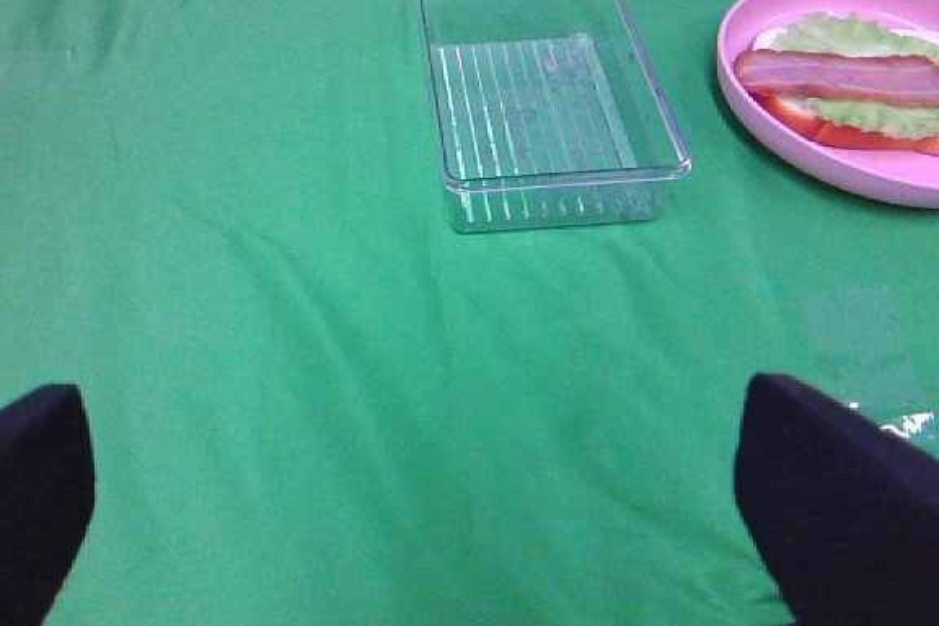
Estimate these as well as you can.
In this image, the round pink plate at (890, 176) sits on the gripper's right.
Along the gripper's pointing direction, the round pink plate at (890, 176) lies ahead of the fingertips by 0.322 m.
